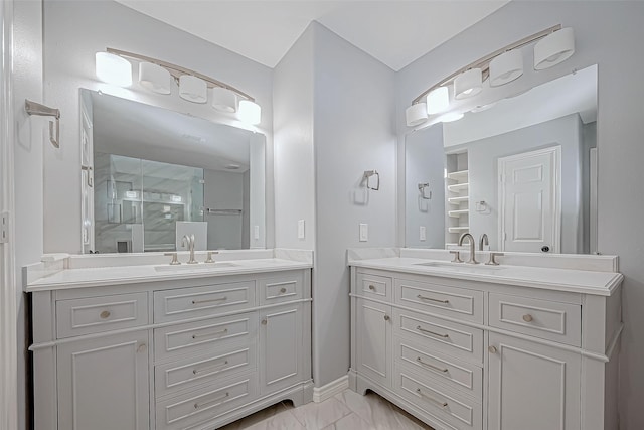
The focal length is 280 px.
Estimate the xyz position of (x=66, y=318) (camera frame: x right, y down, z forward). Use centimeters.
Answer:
(-106, 43, 115)

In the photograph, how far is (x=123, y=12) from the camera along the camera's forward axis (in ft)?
5.81

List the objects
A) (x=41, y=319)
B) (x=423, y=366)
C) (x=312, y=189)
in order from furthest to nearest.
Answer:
(x=312, y=189), (x=423, y=366), (x=41, y=319)

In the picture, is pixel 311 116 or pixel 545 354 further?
pixel 311 116

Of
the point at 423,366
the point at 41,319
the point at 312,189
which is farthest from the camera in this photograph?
the point at 312,189

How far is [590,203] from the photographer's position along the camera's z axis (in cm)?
143

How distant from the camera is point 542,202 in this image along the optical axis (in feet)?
5.26

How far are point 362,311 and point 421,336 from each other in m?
0.48

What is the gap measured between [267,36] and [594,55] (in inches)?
78.0

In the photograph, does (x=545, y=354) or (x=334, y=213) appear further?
(x=334, y=213)

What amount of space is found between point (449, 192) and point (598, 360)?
4.24 ft

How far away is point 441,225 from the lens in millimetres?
2137

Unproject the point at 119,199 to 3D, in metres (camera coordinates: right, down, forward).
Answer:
(-1.26, -0.09, 1.73)

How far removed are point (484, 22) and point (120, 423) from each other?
3.07 meters

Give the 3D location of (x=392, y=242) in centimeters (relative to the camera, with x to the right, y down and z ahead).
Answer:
(61, 23, 238)

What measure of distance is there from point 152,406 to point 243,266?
797 mm

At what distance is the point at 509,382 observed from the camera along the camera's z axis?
4.01 feet

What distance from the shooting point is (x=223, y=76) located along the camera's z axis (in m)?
2.17

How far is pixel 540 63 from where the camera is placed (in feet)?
5.08

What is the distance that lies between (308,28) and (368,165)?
108 centimetres

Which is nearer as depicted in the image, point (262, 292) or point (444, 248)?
point (262, 292)

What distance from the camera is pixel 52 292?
1130 millimetres

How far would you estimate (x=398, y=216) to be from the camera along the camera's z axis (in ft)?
7.93
